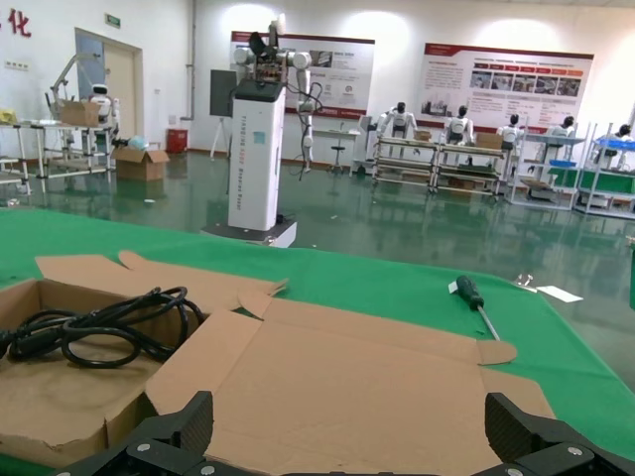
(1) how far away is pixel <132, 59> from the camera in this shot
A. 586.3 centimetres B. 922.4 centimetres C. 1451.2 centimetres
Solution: A
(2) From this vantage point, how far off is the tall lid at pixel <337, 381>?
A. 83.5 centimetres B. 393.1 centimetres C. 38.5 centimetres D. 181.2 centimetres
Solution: C
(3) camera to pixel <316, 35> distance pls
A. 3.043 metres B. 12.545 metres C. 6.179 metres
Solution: C
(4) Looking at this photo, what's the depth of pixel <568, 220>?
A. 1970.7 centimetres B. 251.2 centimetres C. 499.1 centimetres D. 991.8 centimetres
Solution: C
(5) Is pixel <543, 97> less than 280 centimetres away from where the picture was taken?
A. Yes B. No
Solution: B
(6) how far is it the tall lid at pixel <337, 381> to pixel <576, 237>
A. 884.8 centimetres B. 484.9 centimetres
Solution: B
